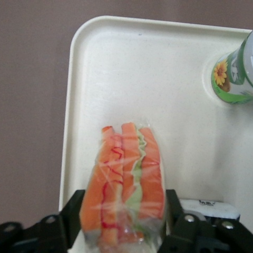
quick one: wrist camera frame, up or down for the fingers to point at the sandwich at (126, 174)
Answer:
up
